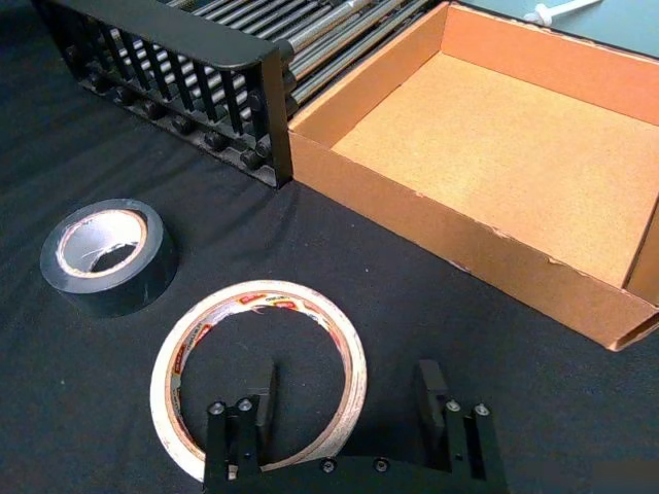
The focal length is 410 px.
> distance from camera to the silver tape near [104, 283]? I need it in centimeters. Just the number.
18.7
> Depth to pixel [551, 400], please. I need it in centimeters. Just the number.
17.5
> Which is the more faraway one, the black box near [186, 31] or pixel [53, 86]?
pixel [53, 86]
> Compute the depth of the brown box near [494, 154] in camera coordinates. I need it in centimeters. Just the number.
27.1
